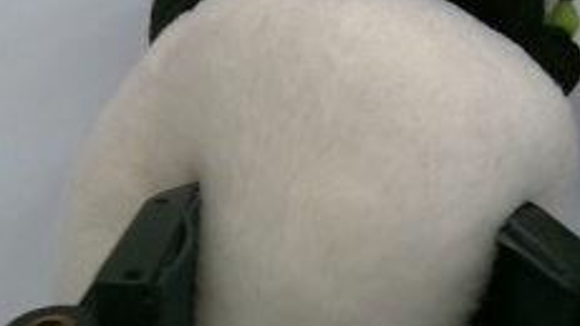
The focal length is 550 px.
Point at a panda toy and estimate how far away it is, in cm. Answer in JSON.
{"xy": [354, 77], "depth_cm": 10.2}
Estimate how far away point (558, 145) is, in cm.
9.5
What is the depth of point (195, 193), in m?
0.10
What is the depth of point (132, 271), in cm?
7.3
